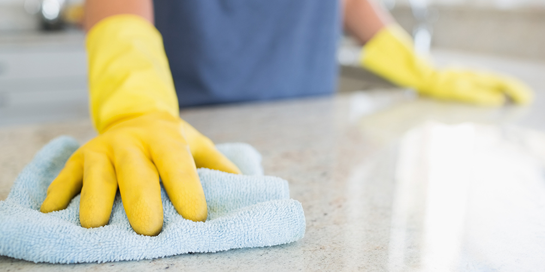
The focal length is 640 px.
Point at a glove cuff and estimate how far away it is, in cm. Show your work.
Location: (128, 70)
Endpoints: (120, 15), (133, 116)
Size in the image = √((133 − 120)² + (116 − 15)²) = 102 px
True size ≈ 12.0 cm
Depth = focal length × true size / size in the image = 640 × 12.0 / 102 = 75.3 cm
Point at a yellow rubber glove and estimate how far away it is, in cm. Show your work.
Location: (135, 135)
Endpoints: (127, 14), (140, 233)
Size in the image = √((140 − 127)² + (233 − 14)²) = 219 px
True size ≈ 21.7 cm
Depth = focal length × true size / size in the image = 640 × 21.7 / 219 = 63.4 cm
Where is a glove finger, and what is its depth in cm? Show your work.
Location: (139, 188)
Endpoints: (126, 142), (152, 235)
Size in the image = √((152 − 126)² + (235 − 142)²) = 97 px
True size ≈ 8.5 cm
Depth = focal length × true size / size in the image = 640 × 8.5 / 97 = 56.1 cm
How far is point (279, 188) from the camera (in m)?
0.593
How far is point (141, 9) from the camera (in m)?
0.856
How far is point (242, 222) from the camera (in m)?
0.541
